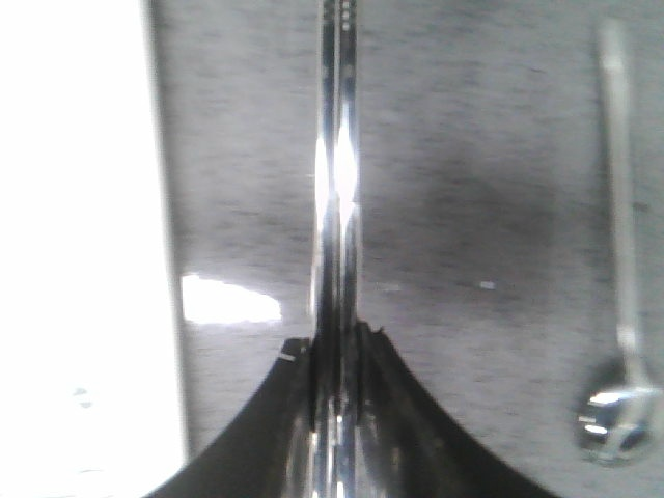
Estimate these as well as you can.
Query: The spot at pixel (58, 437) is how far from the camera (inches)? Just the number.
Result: 8.1
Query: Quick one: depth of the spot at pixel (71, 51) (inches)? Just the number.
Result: 7.5
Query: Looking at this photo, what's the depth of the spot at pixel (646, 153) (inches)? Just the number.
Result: 8.2
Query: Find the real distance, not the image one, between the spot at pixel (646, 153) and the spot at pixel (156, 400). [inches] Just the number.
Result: 8.7
